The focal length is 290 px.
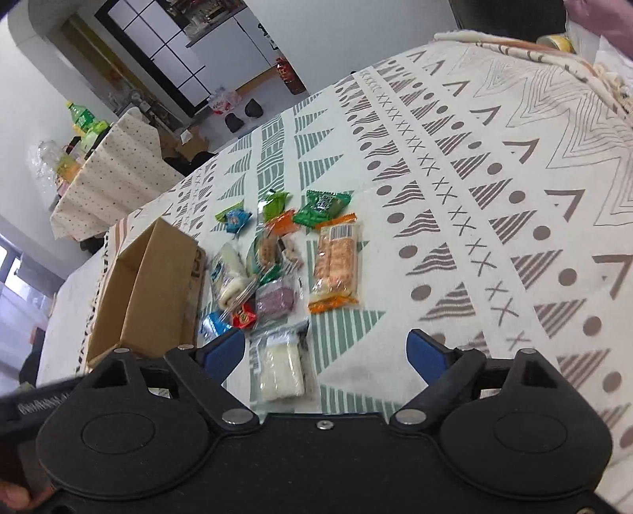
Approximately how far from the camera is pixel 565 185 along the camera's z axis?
0.655ft

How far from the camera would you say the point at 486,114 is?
295mm

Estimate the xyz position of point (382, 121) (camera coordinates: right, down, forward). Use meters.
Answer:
(0.084, -0.202, 0.393)

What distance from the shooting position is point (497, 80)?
0.301m

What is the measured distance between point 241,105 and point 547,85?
2.432 meters

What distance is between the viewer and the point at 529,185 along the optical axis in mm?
224

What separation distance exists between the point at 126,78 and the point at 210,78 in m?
1.004

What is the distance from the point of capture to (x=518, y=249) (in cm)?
20.5

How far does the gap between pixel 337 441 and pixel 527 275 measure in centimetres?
21.1

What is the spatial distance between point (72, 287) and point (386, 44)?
1.851 meters

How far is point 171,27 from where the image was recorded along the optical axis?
198.9 cm

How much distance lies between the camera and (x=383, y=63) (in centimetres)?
48.7

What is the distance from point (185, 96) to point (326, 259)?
11.283 ft

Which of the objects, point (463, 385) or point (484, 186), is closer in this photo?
point (463, 385)

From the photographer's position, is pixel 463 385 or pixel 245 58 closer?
pixel 463 385

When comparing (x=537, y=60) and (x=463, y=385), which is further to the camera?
(x=537, y=60)

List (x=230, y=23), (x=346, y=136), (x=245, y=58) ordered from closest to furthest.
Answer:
(x=346, y=136) → (x=230, y=23) → (x=245, y=58)

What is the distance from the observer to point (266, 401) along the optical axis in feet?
0.831

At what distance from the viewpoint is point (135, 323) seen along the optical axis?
0.874 feet

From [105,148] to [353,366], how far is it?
102.6 cm

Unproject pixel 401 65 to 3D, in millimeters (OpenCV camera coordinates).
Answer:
(142, -360, 449)

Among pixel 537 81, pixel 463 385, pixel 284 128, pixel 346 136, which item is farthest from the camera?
pixel 284 128

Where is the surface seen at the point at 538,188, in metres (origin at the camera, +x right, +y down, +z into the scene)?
(0.200, -0.067, 0.218)
